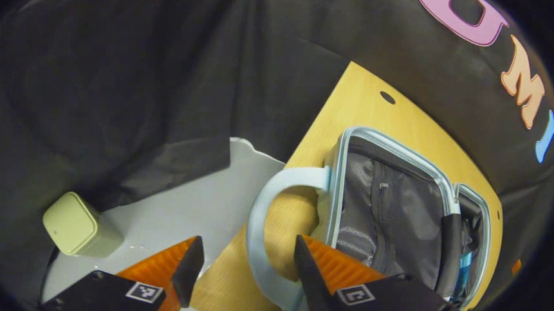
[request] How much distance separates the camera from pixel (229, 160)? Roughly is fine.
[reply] 92 cm.
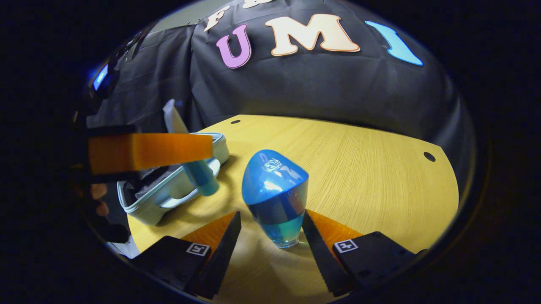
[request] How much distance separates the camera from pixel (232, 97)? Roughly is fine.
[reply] 73 cm.
